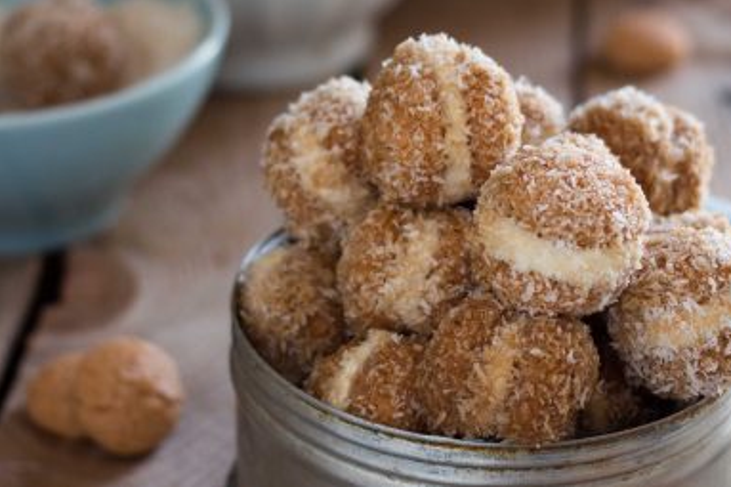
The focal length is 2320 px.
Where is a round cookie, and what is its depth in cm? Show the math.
Position in the image: (560, 228)
Edges: (504, 304), (609, 153)
Apparent size = sqrt((609 - 504)^2 + (304 - 153)^2) = 184 px
True size: about 3.7 cm
Distance = focal length * true size / apparent size = 2320 * 3.7 / 184 = 46.7 cm
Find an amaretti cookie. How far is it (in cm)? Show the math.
Position in the image: (438, 123)
Edges: (399, 203), (474, 48)
Apparent size = sqrt((474 - 399)^2 + (203 - 48)^2) = 172 px
True size: about 3.6 cm
Distance = focal length * true size / apparent size = 2320 * 3.6 / 172 = 48.6 cm
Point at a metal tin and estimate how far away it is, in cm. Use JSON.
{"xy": [430, 459], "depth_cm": 45.6}
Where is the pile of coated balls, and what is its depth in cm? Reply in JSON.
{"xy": [499, 256], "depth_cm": 46.2}
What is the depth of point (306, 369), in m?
0.50
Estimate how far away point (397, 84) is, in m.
0.48
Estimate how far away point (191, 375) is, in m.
0.63
